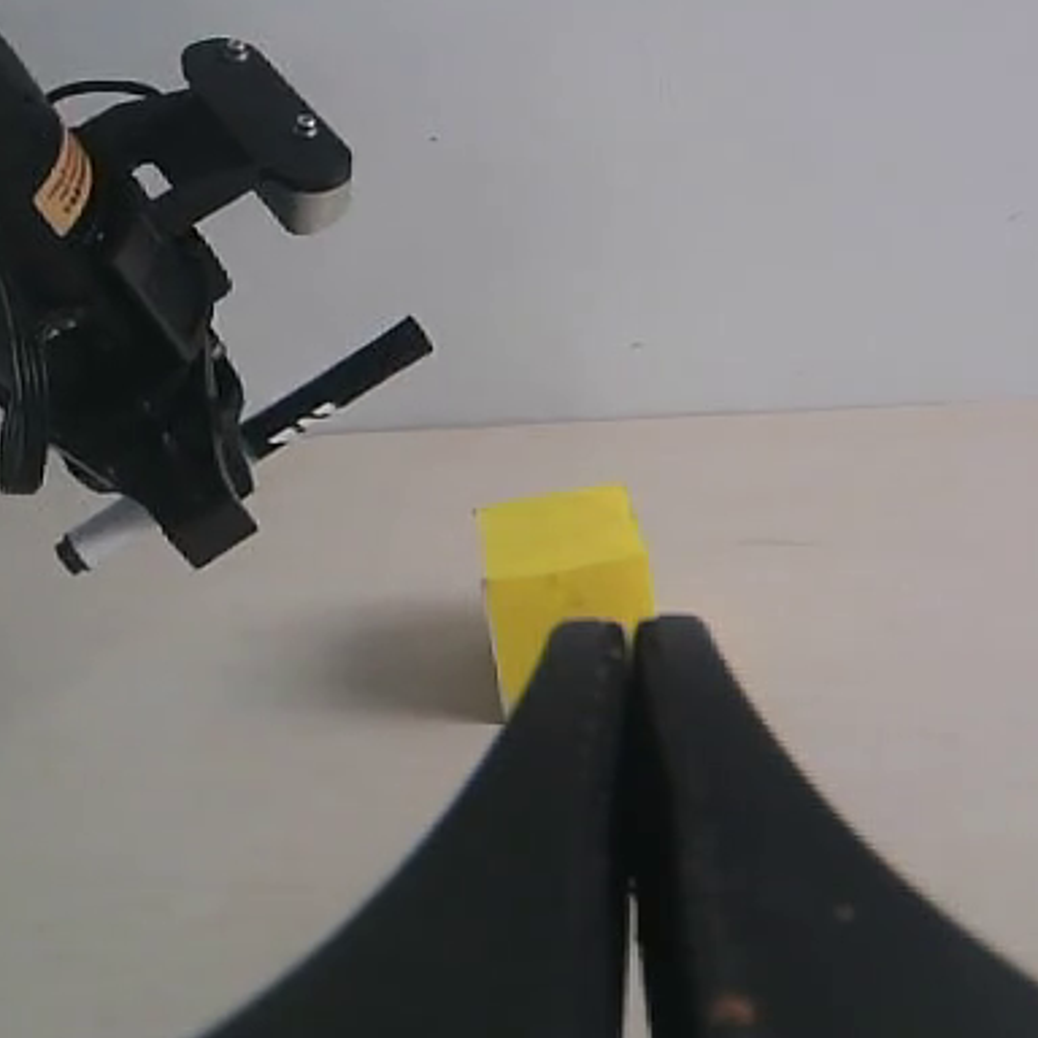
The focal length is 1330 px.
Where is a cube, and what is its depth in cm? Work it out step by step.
Position in the image: (555, 579)
Edge pixels: (487, 610), (652, 583)
Apparent size = √((652 − 487)² + (610 − 583)²) = 167 px
Actual size ≈ 5.6 cm
Depth = focal length × actual size ÷ apparent size = 1330 × 5.6 ÷ 167 = 44.6 cm
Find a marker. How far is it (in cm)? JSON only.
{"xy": [306, 412], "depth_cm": 43.4}
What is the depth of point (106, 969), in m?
0.381
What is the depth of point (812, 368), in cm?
69.9
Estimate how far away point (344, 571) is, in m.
0.590
